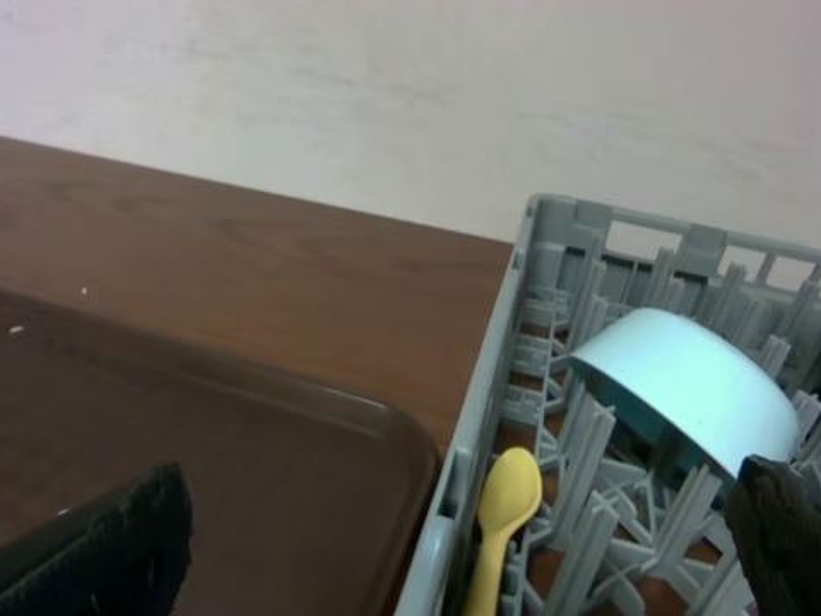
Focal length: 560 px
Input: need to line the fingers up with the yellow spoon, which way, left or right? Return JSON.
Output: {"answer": "right"}
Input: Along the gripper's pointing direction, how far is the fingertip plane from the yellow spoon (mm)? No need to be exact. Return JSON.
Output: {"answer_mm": 137}
